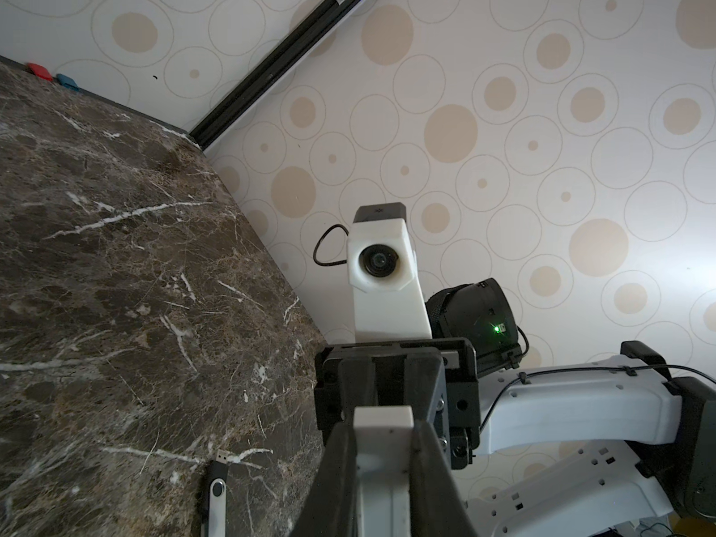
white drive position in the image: column 383, row 418
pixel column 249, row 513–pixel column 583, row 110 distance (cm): 76.2
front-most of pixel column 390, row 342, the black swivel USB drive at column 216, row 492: pixel column 390, row 342
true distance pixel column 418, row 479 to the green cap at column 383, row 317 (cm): no green cap in view
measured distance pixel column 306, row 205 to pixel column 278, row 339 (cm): 29.9
